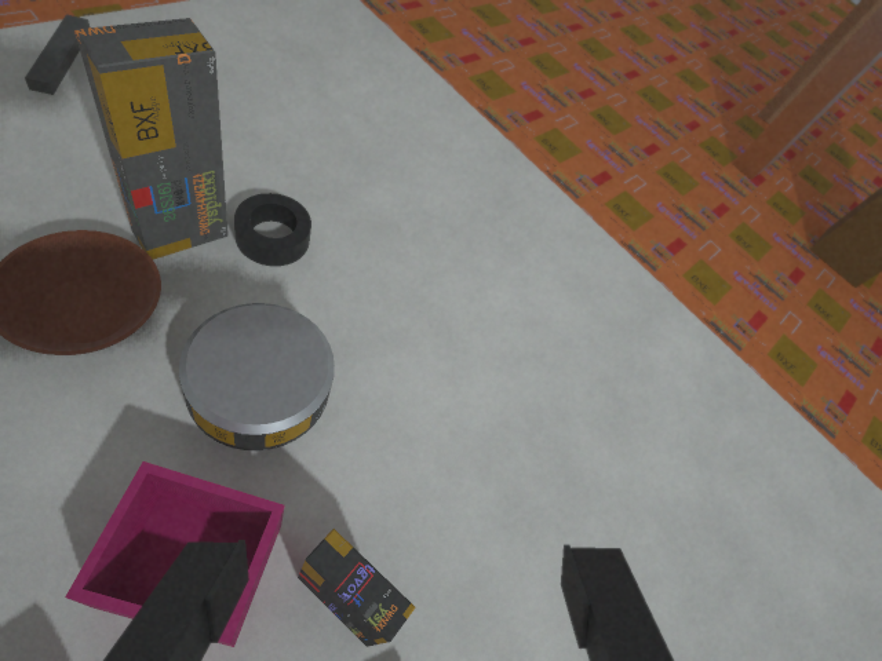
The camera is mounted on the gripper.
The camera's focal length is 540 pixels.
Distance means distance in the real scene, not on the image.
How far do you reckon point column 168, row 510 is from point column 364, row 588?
roughly 12.1 centimetres

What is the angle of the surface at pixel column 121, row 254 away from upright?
roughly 36 degrees

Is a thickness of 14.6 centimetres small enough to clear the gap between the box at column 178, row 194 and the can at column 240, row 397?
no

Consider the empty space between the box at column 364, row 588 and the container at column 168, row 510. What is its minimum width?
roughly 1.8 centimetres

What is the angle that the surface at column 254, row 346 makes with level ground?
roughly 0 degrees

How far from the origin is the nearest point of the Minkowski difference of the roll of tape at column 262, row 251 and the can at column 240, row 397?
roughly 5.2 centimetres

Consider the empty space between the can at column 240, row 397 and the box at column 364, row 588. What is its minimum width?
roughly 6.4 centimetres

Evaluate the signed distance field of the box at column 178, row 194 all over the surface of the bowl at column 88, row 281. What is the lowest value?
roughly 0.9 centimetres

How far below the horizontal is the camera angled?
roughly 55 degrees

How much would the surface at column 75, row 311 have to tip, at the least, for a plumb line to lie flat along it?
roughly 90 degrees

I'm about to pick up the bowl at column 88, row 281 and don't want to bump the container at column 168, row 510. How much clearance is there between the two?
roughly 7.6 centimetres

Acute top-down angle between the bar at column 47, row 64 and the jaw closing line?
roughly 89 degrees

